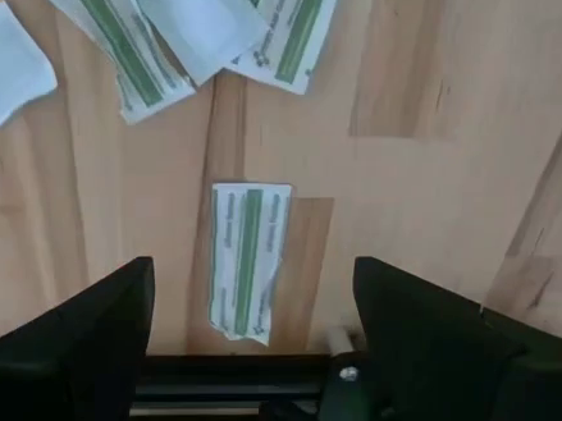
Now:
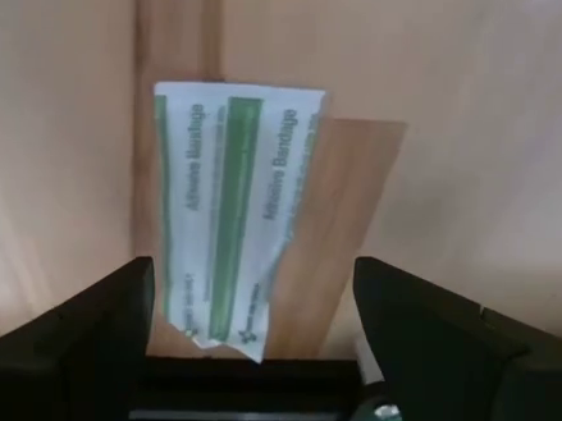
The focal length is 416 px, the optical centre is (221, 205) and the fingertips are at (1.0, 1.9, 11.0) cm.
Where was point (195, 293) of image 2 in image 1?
[226, 301]
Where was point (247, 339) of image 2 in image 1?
[258, 332]
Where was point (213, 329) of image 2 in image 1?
[237, 326]
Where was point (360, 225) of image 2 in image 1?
[319, 255]
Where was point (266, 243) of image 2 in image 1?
[268, 267]
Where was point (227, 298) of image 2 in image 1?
[245, 304]
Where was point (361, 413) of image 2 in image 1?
[332, 379]
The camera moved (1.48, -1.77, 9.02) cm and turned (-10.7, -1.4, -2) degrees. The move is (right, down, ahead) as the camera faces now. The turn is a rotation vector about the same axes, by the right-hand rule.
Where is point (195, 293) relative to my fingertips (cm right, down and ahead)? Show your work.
In image 1: (226, 301)
Lens distortion: small
Without the rotation = (226, 301) rotated by (10.7, 1.4, 2) degrees = (234, 222)
Shift in y = 222 - 293 = -71 px
Pixels from centre = 222 - 205 = 17 px
Depth = (focal length * move down - pixels from centre * move ahead) / shift = (416 * (-1.77) - 17 * 9.02) / (-71) = (-736.32 - 153.34) / (-71) = -889.66 / (-71) = 12.5 cm
Right of the camera = (x - centre x) * depth / focal length = (195 - 221) * 12.5 / 416 = -0.8 cm
Down from the camera = (y - centre y) * depth / focal length = (293 - 205) * 12.5 / 416 = 2.6 cm
Offset = (right, down, depth) - fingertips = (-0.8, 2.6, 12.5) - (1.0, 1.9, 11.0) = (-1.8, 0.7, 1.5) cm
Between the fingers? maybe
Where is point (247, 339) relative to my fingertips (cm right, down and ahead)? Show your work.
In image 1: (258, 332)
Lens distortion: small
Without the rotation = (258, 332) rotated by (10.7, 1.4, 2) degrees = (264, 252)
Shift in y = 252 - 339 = -87 px
Pixels from centre = 252 - 205 = 47 px
Depth = (focal length * move down - pixels from centre * move ahead) / shift = (416 * (-1.77) - 47 * 9.02) / (-87) = (-736.32 - 423.94) / (-87) = -1160.26 / (-87) = 13.3 cm
Right of the camera = (x - centre x) * depth / focal length = (247 - 221) * 13.3 / 416 = 0.8 cm
Down from the camera = (y - centre y) * depth / focal length = (339 - 205) * 13.3 / 416 = 4.3 cm
Offset = (right, down, depth) - fingertips = (0.8, 4.3, 13.3) - (1.0, 1.9, 11.0) = (-0.2, 2.4, 2.3) cm
Between the fingers? no
